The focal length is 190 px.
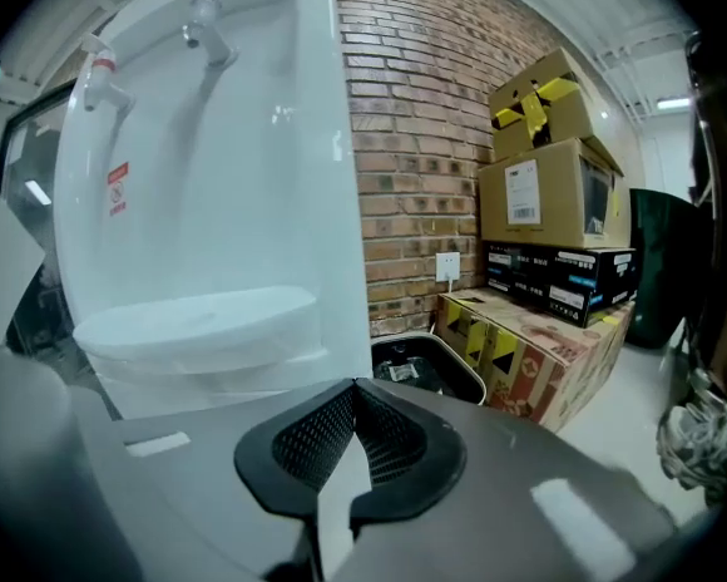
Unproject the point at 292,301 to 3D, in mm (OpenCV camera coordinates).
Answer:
(-43, 7, 110)

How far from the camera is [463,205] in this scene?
1.696 ft

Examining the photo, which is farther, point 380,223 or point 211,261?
point 380,223

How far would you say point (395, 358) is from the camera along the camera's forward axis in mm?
494

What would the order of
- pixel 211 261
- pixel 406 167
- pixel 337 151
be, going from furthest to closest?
pixel 406 167 → pixel 211 261 → pixel 337 151

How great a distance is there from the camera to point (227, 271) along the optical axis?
0.381ft

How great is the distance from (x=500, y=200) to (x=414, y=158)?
27.0cm

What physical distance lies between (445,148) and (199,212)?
638 mm

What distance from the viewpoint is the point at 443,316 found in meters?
0.537

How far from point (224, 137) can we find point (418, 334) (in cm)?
53.1

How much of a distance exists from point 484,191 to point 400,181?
269 millimetres

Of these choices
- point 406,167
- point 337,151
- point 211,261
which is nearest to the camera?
point 337,151

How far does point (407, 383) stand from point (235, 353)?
1.329ft

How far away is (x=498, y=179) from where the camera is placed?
42.3 centimetres

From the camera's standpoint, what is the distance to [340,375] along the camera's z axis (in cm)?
12.4

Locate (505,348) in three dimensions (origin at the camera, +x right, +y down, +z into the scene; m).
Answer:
(0.284, 0.114, 0.322)

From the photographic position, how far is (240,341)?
98 millimetres

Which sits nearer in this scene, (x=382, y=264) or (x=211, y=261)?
(x=211, y=261)

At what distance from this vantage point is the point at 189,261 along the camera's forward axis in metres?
0.110

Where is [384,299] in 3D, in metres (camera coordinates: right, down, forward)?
(0.060, 0.024, 0.542)

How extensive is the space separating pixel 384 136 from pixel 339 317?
0.551m

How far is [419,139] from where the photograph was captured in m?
0.449
